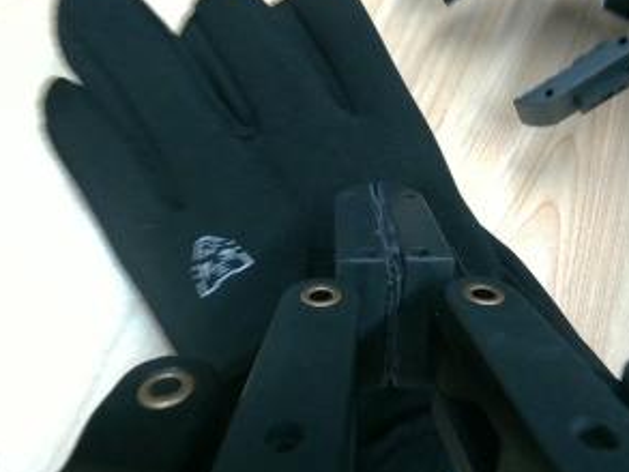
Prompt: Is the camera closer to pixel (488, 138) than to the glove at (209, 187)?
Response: nope

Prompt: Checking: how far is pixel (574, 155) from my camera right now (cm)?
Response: 20.3

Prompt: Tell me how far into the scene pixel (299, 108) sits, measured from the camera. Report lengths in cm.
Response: 17.9

